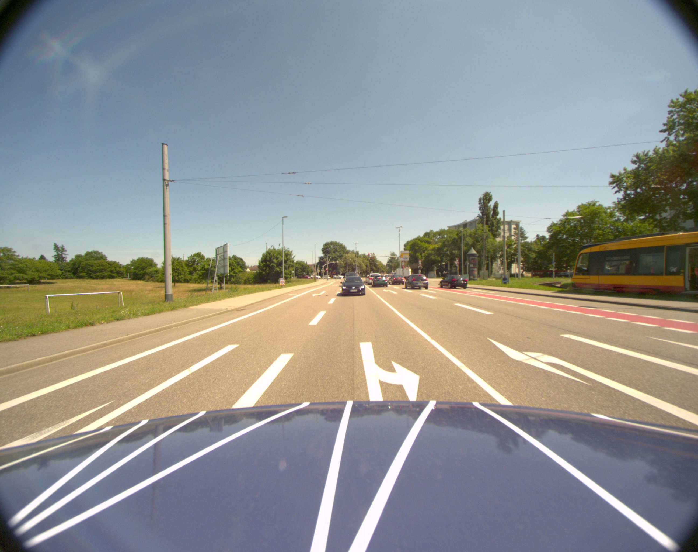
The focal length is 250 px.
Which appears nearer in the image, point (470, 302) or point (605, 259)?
point (470, 302)

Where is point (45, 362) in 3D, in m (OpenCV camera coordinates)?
(-6.31, 1.74, 5.08)

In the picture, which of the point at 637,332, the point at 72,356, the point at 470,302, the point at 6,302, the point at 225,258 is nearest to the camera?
the point at 72,356

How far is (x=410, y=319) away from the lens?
879cm

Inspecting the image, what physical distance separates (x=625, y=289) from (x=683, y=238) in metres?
3.55

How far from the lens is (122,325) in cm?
879

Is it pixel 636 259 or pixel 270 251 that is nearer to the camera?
pixel 636 259

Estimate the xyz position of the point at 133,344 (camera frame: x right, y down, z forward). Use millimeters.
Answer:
(-6022, 1830, 6797)

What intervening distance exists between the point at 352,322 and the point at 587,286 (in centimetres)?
1793

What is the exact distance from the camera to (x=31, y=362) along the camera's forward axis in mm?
5073

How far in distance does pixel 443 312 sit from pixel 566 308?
6.01 metres

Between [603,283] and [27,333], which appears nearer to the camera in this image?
[27,333]

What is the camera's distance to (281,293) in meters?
21.7

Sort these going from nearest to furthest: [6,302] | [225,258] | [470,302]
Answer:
[470,302] → [225,258] → [6,302]

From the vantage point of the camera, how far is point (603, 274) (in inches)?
619

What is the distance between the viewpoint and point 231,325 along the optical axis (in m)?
8.89

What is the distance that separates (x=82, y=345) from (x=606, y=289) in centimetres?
2488

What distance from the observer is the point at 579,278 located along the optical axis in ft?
56.9

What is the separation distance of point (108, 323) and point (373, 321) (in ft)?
31.2

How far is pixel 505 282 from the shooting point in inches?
1052

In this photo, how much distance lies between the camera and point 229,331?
7935 mm

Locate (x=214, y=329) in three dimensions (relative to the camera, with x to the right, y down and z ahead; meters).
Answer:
(-4.72, 1.75, 8.52)

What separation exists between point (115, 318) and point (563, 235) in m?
85.0
